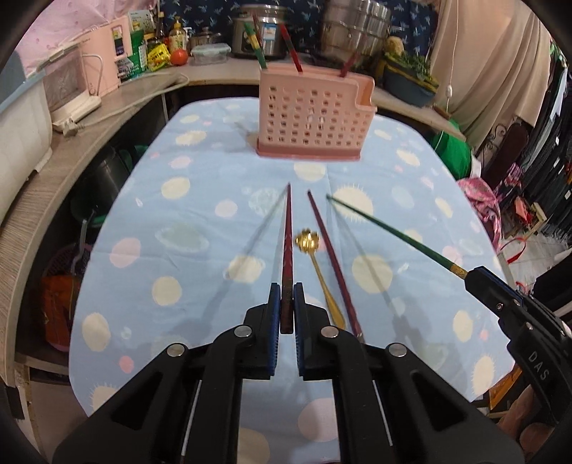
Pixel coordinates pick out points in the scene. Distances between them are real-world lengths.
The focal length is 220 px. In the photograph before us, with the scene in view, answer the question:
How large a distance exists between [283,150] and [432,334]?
0.344 metres

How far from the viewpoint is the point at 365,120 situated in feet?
1.006

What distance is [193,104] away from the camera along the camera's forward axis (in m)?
0.472

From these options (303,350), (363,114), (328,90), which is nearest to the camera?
(303,350)

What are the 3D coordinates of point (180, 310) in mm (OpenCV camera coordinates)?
(-108, 80, 194)

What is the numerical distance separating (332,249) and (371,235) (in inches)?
2.55

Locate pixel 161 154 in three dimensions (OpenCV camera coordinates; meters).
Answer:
(-0.225, -0.139, 0.332)

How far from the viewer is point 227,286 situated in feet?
0.713

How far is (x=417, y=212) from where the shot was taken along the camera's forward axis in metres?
0.312

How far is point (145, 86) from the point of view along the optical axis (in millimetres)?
396

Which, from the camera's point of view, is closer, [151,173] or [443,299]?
[443,299]

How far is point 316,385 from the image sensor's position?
168mm

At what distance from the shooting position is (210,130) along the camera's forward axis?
0.388 metres

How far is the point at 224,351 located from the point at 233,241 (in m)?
0.190

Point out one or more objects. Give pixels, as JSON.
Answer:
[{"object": "pink appliance", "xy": [100, 61]}, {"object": "tomato", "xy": [179, 56]}]

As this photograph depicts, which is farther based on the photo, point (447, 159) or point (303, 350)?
point (447, 159)

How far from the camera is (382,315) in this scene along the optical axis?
21.4cm

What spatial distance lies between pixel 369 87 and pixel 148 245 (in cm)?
41.1
